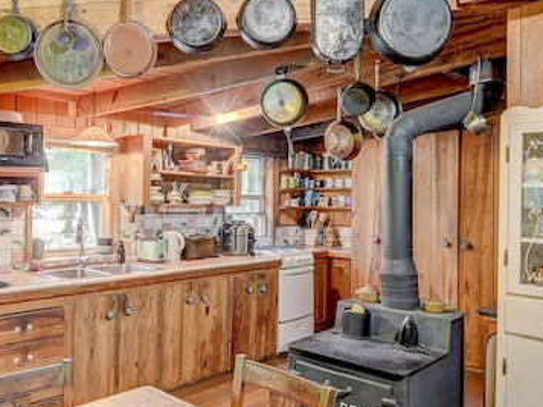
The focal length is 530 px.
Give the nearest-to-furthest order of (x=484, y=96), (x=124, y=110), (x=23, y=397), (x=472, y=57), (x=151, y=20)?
(x=23, y=397) < (x=151, y=20) < (x=484, y=96) < (x=472, y=57) < (x=124, y=110)

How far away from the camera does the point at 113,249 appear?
444cm

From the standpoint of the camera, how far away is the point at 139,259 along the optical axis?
4.42m

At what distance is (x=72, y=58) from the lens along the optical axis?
2.22m

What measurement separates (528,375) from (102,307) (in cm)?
257

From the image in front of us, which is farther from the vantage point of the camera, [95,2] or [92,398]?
[92,398]

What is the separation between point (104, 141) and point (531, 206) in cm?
293

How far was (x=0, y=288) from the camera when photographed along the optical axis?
3057 mm

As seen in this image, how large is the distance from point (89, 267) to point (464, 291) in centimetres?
311

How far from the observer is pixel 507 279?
84.3 inches

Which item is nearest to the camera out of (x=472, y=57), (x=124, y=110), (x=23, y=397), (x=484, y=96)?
(x=23, y=397)

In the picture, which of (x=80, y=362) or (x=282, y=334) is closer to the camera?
(x=80, y=362)

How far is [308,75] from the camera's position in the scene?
13.1ft

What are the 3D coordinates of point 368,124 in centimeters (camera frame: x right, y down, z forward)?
(59, -48, 329)

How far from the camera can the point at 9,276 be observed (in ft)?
11.7

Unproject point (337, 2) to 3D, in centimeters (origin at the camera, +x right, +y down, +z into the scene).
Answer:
(25, -75, 203)

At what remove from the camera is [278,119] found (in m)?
2.93

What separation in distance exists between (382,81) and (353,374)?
2488 millimetres

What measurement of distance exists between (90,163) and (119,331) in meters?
1.62

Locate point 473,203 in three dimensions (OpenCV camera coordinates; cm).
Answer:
(170, 0, 448)

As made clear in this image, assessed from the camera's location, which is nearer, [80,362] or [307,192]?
[80,362]

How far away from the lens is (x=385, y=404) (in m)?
2.36

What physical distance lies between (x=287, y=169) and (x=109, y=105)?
258 cm
